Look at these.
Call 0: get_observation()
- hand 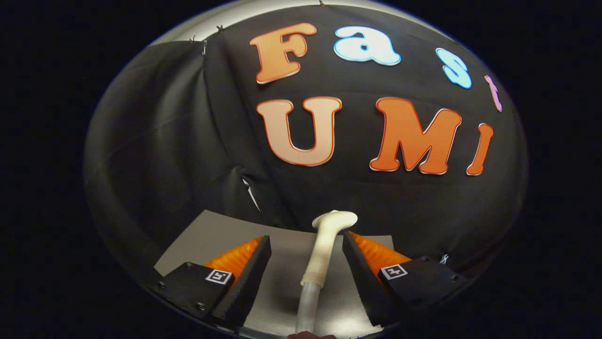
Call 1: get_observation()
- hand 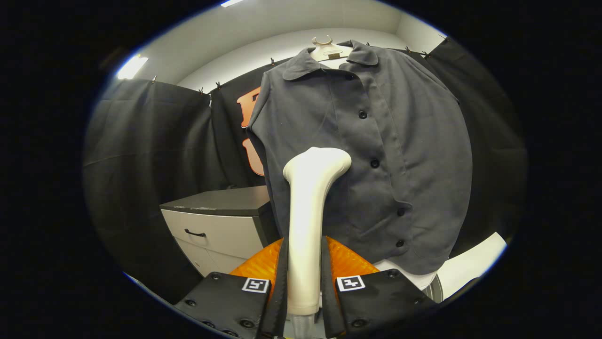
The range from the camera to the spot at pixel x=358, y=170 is 10 in.
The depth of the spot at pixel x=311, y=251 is 4 in.
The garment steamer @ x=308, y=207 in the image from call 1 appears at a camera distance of 5 in.
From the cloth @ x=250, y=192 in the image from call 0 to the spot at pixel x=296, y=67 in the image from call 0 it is 33 in.
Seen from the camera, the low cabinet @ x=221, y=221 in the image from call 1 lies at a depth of 13 in.
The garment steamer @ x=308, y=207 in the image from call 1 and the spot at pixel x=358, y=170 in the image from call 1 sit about 6 in from each other.
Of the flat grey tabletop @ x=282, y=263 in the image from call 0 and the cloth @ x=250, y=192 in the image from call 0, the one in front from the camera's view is the flat grey tabletop.
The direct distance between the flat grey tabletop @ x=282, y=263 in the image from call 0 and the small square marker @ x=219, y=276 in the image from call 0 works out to 9 in.
